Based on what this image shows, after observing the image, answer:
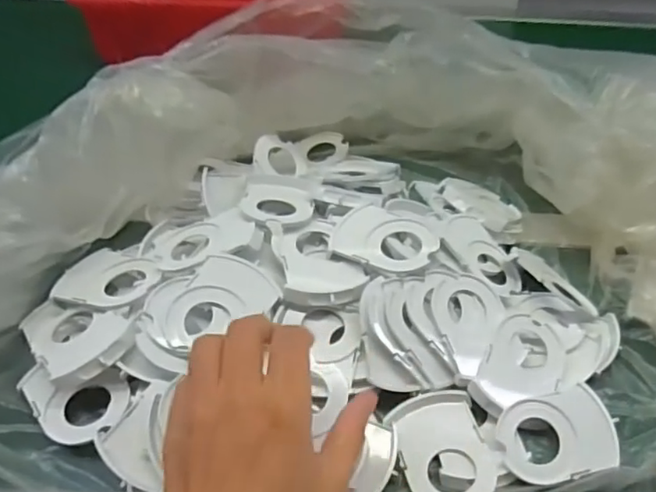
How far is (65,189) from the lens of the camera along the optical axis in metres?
0.403

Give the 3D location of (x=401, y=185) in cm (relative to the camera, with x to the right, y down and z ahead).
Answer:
(6.6, -5.2, 50.6)

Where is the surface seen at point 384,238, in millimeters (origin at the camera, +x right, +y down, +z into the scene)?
(42, -5, 413)

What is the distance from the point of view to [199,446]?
0.248 m

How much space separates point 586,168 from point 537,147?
0.188ft

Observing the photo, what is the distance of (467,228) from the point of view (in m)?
0.432

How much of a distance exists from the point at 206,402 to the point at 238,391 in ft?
0.052

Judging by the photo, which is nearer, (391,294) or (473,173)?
(391,294)

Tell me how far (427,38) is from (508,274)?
0.217m

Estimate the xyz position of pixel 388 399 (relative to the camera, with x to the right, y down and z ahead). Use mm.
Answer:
(41, 103, 367)

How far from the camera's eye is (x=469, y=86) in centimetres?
49.4

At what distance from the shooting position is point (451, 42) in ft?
1.584

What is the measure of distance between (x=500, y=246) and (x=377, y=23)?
0.244 m

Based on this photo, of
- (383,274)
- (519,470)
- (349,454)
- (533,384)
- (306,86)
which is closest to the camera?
(349,454)

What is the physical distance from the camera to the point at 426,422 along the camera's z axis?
35.4 centimetres

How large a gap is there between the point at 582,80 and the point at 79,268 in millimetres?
402

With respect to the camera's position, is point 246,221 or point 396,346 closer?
point 396,346

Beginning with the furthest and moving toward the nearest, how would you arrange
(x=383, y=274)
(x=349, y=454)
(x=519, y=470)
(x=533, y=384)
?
(x=383, y=274), (x=533, y=384), (x=519, y=470), (x=349, y=454)

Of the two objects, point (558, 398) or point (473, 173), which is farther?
point (473, 173)

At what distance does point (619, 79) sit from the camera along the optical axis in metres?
0.424

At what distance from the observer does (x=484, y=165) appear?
54.6 centimetres

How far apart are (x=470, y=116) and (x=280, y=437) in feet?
1.185

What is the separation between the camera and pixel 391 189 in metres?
0.493
